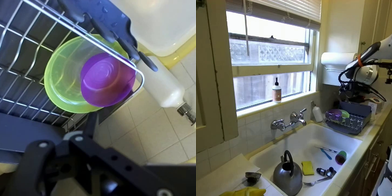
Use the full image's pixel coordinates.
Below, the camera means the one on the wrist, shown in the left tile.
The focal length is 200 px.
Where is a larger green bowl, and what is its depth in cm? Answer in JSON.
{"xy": [62, 79], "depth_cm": 41.4}
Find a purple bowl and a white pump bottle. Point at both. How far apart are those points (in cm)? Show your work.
Purple bowl: at (108, 79), depth ≈ 45.6 cm
White pump bottle: at (165, 84), depth ≈ 47.6 cm
Gap across the image ≈ 13.6 cm
Depth gap = 47.6 − 45.6 = 2.0 cm
Total distance = √(gap across the image² + depth gap²) = √(13.6² + 2.0²) = 13.7 cm
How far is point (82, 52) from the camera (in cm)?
40.9
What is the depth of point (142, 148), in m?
0.573
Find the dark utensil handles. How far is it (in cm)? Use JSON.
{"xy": [128, 47], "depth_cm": 33.3}
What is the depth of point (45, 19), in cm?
34.8
